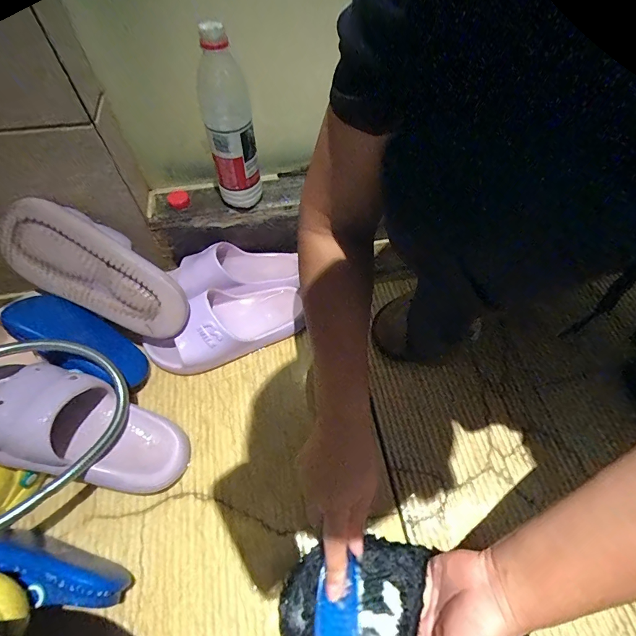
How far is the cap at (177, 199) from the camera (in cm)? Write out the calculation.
Edges: (166, 199), (190, 199)
Physical size ≈ 3.6 cm
Apparent size = 190 - 166 = 24 px
Focal length ≈ 370 px
Depth = focal length · physical size / apparent size = 370 · 3.6 / 24 = 55.5 cm
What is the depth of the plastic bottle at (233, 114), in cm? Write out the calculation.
Edges: (208, 20), (246, 209)
Physical size ≈ 25.0 cm
Apparent size = √((246 - 208)² + (209 - 20)²) = 193 px
Depth = focal length · physical size / apparent size = 370 · 25.0 / 193 = 47.9 cm
